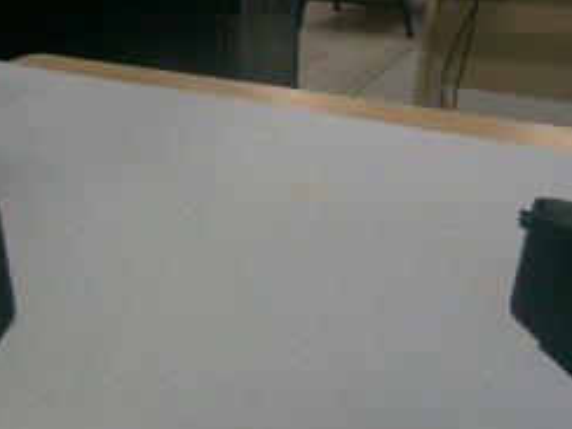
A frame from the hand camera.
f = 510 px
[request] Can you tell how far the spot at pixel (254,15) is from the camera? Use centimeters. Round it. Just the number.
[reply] 176
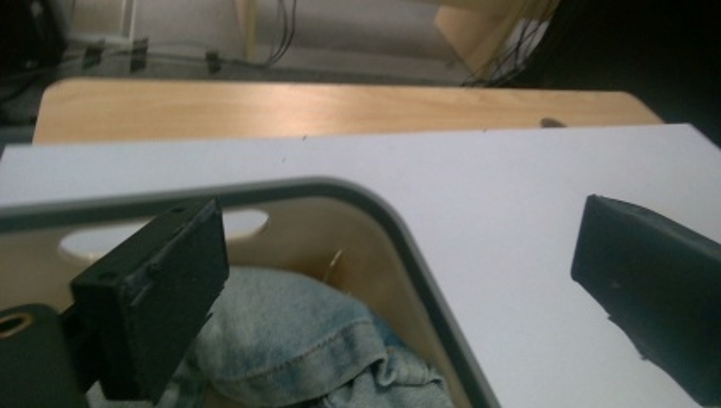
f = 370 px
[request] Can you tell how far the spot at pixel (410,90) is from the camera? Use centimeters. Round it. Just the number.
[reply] 45
